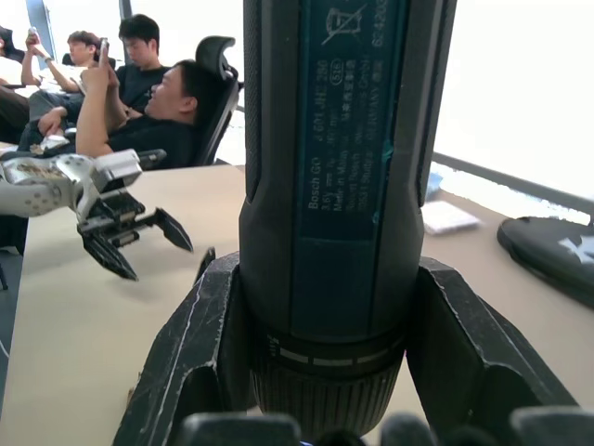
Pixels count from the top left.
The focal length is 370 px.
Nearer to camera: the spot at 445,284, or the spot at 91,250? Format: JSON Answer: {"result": "spot at 445,284"}
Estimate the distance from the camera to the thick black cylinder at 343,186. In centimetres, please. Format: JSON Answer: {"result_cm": 6}
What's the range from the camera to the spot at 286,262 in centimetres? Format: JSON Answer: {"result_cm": 7}
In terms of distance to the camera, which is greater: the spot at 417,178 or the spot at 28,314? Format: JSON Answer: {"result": "spot at 28,314"}
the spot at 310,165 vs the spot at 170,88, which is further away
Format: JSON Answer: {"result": "spot at 170,88"}
